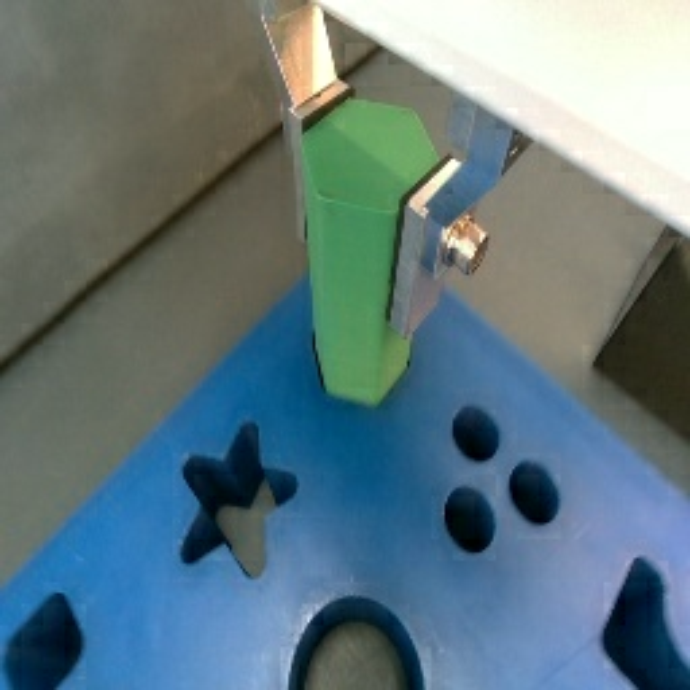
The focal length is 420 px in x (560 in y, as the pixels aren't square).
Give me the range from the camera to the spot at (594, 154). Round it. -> 0.07 metres
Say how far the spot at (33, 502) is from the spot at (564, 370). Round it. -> 0.29 metres
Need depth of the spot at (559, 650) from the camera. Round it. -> 0.14 metres
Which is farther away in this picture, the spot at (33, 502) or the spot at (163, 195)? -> The spot at (163, 195)
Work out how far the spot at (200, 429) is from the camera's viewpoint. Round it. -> 0.17 metres
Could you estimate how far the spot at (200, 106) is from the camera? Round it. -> 0.29 metres
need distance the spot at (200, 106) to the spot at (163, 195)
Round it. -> 0.06 metres
